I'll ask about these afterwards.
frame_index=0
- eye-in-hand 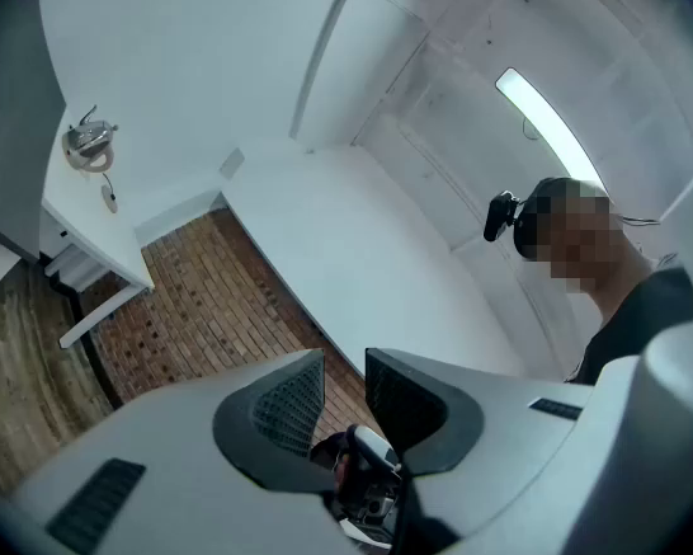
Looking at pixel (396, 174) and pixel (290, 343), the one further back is pixel (396, 174).
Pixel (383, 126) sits 1.64 metres from the camera.
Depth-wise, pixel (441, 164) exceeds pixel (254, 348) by 0.53 metres.
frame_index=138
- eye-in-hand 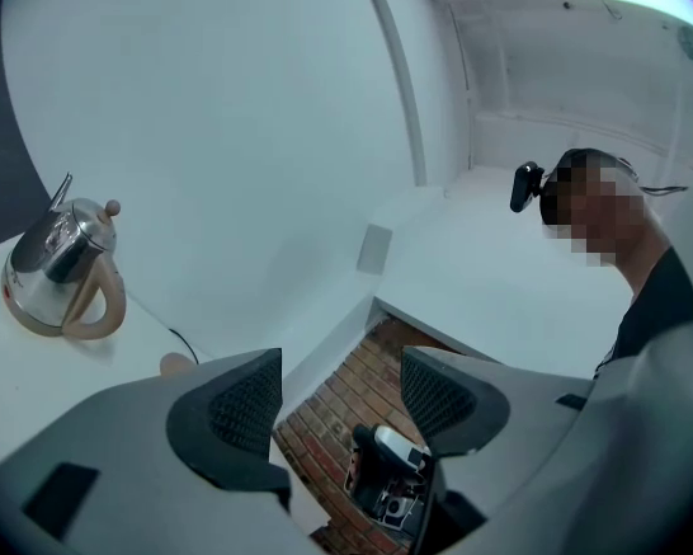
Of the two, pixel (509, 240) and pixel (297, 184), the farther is pixel (509, 240).
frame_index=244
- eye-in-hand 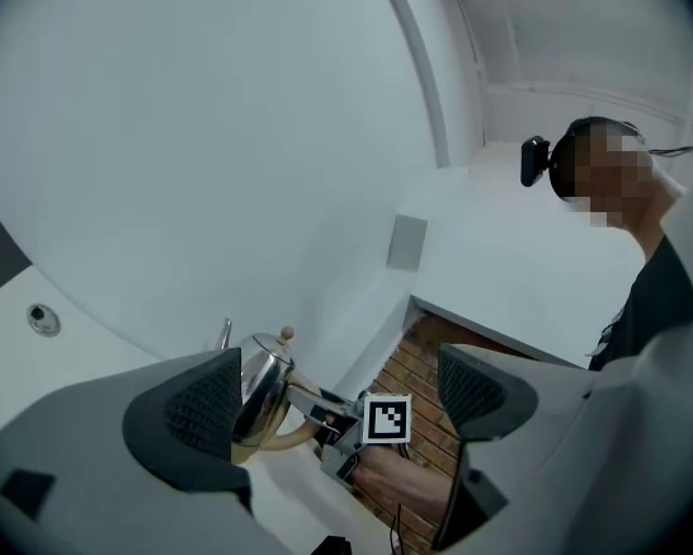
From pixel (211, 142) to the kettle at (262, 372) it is 0.43 metres.
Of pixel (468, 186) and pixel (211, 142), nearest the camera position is pixel (211, 142).
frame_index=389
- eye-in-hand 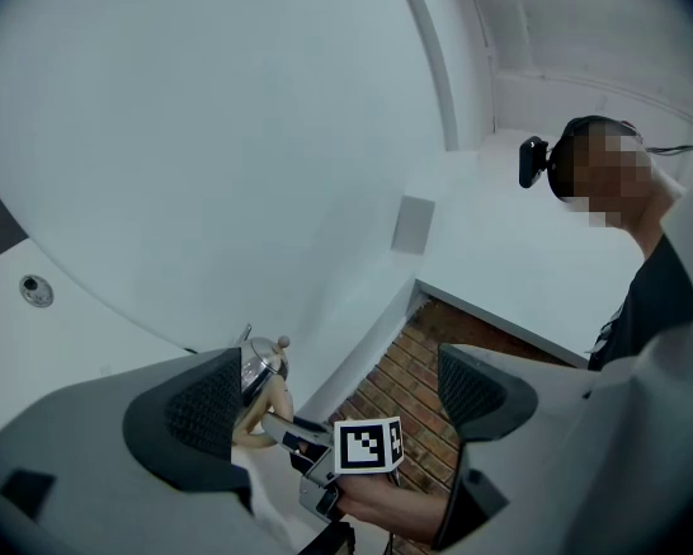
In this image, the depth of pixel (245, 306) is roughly 0.47 metres.
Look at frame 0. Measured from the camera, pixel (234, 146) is 1.03 metres away.
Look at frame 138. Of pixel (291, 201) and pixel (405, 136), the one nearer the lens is pixel (291, 201).
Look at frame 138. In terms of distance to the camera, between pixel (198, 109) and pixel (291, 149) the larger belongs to pixel (291, 149).
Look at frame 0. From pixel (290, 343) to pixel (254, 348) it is 0.22 metres.
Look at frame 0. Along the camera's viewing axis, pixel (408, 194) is 1.94 metres out.
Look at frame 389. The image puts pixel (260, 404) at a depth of 0.26 metres.
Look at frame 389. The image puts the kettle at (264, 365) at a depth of 0.31 metres.
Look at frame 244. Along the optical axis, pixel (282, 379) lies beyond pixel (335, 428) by 0.05 metres.
